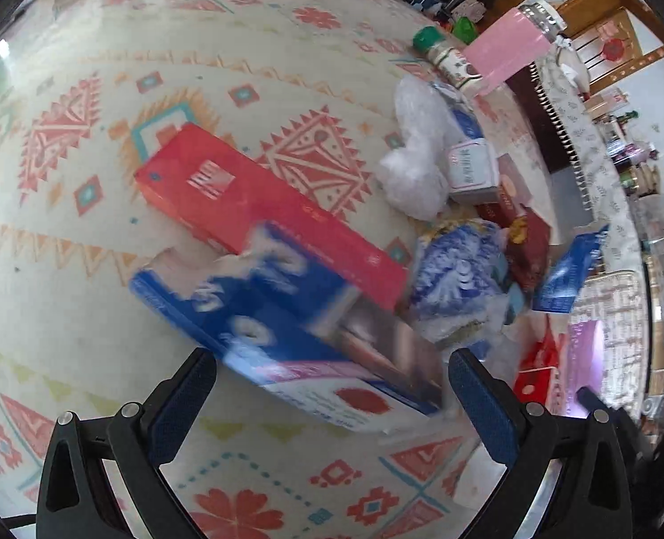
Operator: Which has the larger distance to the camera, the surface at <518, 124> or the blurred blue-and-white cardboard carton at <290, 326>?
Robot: The surface at <518, 124>
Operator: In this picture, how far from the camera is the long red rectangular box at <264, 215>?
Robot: 11.1 cm
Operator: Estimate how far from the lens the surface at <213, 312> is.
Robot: 8.7 cm
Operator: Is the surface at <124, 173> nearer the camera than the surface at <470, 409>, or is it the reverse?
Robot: The surface at <470, 409>
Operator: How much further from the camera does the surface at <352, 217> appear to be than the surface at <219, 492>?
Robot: 6.1 cm
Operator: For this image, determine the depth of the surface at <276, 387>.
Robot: 9.9 cm
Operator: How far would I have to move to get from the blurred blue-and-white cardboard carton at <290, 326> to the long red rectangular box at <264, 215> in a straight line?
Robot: 4.9 cm
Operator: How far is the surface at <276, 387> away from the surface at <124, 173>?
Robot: 13.2 cm
